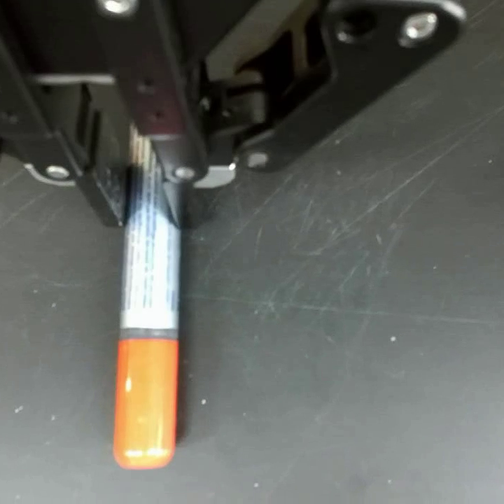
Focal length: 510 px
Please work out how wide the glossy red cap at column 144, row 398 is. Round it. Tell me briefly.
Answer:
0.02 m
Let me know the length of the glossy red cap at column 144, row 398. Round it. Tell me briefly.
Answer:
0.04 m.
